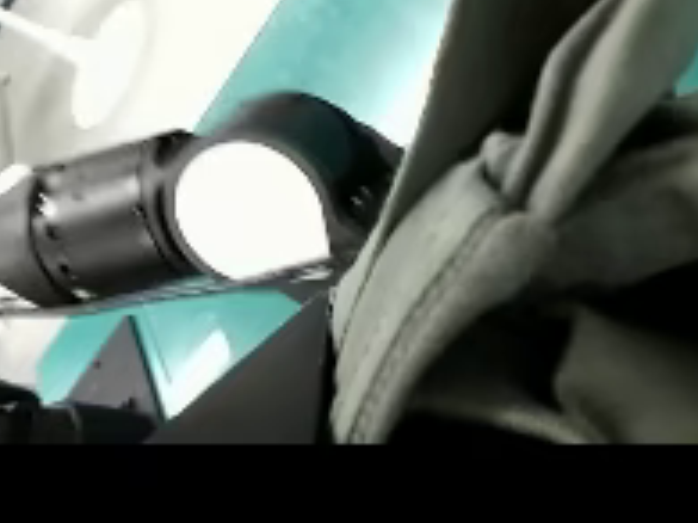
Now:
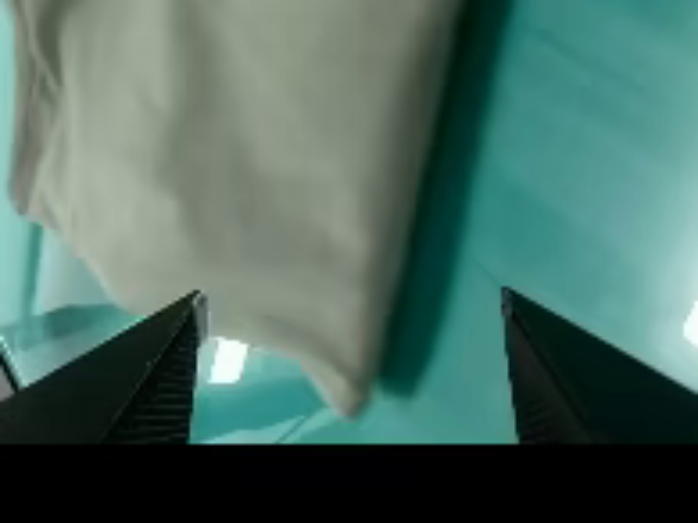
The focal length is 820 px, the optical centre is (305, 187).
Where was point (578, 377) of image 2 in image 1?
on the gripper
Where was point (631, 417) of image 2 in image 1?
on the gripper
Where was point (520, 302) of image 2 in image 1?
on the gripper
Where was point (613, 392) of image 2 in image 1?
on the gripper
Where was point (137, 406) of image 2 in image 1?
on the gripper
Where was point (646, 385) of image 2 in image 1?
on the gripper
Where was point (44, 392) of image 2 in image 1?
on the gripper
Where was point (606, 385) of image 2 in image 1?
on the gripper
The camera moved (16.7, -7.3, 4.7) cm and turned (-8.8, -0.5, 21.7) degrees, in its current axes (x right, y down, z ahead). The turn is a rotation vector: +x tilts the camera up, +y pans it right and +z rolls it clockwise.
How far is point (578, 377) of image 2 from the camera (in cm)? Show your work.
In image 1: it moves with the camera, so can't triangulate
Depth by eye ≈ 12.5 cm
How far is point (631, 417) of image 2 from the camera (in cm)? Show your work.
In image 1: it moves with the camera, so can't triangulate
Depth by eye ≈ 11.1 cm
